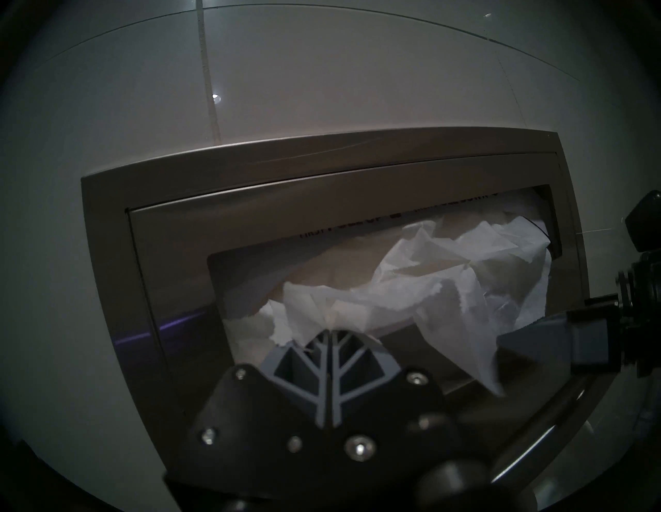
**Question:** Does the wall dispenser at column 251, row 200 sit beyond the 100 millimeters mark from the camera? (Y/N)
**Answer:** Y

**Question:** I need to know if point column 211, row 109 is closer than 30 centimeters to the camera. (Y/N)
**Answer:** Y

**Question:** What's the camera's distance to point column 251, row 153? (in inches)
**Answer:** About 5.5 inches.

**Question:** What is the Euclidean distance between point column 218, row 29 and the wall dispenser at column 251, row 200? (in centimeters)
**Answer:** They're about 13.0 centimeters apart.

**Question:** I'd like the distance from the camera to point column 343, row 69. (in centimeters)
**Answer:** The camera is 16.8 centimeters from point column 343, row 69.

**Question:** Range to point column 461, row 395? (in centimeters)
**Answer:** I'd say 19.9 centimeters.

